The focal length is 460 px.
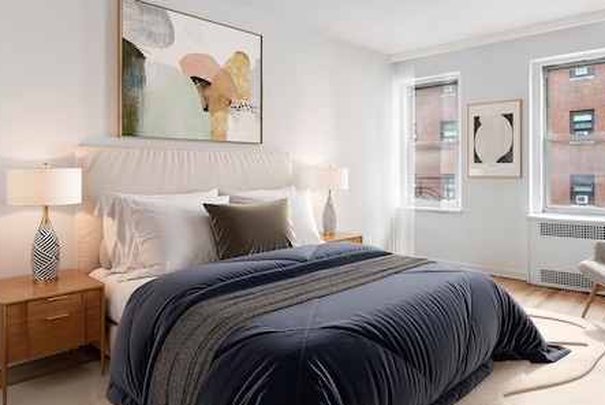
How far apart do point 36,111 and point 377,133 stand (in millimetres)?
3651

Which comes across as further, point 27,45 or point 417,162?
point 417,162

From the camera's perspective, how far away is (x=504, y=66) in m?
4.71

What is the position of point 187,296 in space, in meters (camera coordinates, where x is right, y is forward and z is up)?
(-0.52, 2.13, -0.42)

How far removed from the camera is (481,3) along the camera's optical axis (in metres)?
3.81

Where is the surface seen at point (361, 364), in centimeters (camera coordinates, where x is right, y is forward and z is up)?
(22, 172, -59)

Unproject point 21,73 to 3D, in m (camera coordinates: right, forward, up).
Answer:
(-1.69, 2.82, 0.78)

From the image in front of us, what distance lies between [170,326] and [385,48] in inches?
169

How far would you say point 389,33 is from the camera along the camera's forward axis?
4.69 m

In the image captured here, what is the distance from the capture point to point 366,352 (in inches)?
69.2

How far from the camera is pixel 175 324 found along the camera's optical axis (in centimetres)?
202

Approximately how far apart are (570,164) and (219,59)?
3520 mm

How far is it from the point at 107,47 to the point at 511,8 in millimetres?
3331

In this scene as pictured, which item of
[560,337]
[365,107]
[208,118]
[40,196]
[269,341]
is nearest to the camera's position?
[269,341]

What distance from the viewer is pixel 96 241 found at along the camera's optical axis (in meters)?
3.12

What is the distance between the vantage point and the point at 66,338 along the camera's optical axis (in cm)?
255

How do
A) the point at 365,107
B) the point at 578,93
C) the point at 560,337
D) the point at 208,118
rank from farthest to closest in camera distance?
the point at 365,107 → the point at 578,93 → the point at 208,118 → the point at 560,337

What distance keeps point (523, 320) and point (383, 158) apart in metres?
3.10

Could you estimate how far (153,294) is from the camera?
2.25 metres

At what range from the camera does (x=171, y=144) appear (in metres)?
3.55

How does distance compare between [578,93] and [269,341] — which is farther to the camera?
[578,93]

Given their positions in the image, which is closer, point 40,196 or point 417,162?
point 40,196

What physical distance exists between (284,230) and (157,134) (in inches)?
46.9
